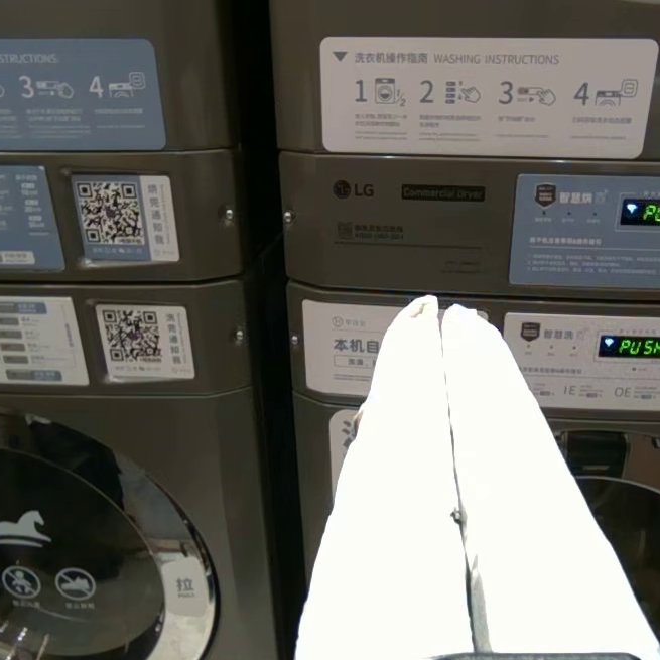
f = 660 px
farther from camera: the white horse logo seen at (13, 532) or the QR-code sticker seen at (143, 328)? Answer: The white horse logo.
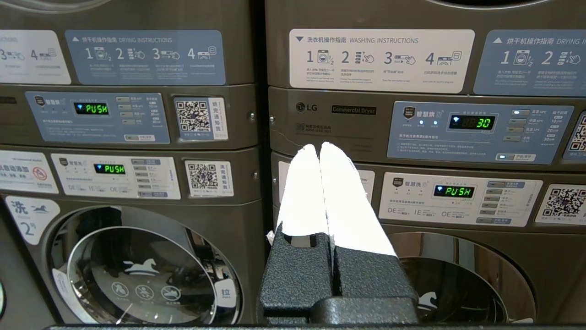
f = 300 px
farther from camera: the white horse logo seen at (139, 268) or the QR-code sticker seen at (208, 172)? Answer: The white horse logo.
